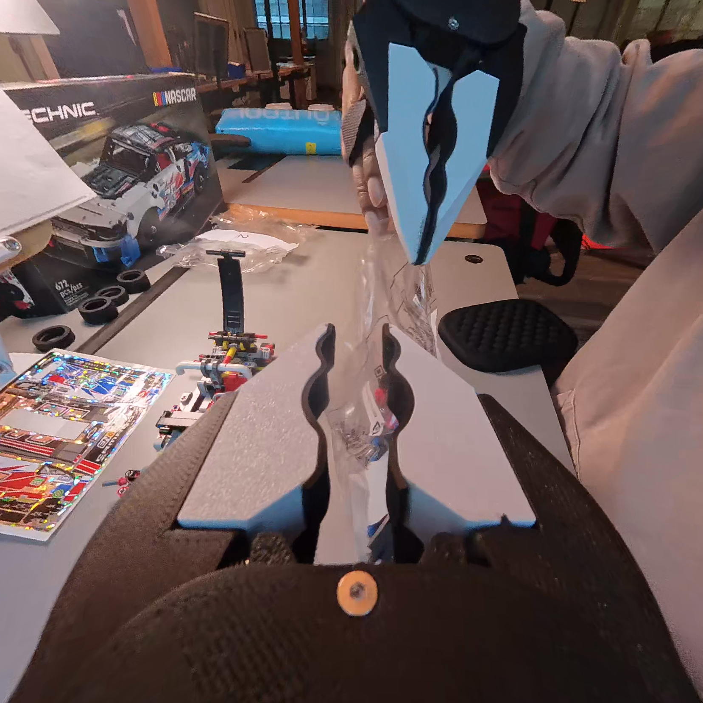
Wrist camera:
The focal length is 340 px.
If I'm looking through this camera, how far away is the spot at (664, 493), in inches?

10.0 in

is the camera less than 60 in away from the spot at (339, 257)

yes

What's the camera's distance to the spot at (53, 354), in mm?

433 mm

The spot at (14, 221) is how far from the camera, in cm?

33.7 cm

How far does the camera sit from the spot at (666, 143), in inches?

12.0 in

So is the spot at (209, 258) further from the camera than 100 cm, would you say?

no

